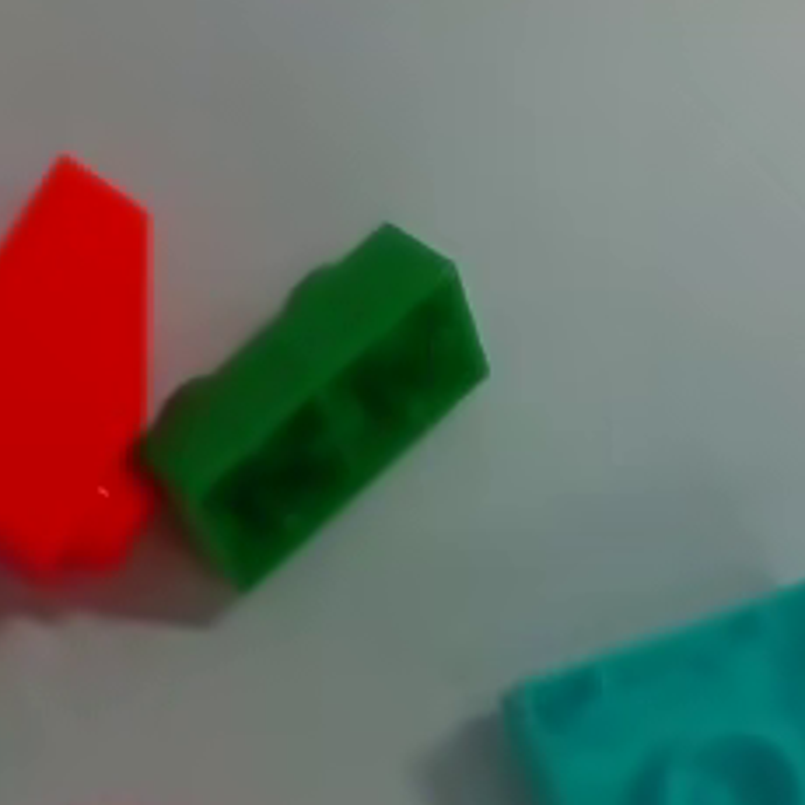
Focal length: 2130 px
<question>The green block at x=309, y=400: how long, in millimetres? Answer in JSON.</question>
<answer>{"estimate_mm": 32}</answer>
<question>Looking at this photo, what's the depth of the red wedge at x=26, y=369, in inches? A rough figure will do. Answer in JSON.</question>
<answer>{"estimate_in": 7}</answer>
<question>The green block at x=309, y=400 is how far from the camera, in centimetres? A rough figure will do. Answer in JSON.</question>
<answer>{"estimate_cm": 18}</answer>
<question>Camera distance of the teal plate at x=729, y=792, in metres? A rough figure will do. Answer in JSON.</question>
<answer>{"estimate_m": 0.19}</answer>
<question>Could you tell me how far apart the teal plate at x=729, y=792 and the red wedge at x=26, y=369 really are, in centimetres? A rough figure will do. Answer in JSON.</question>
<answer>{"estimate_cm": 7}</answer>
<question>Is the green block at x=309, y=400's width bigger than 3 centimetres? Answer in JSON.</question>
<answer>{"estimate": false}</answer>
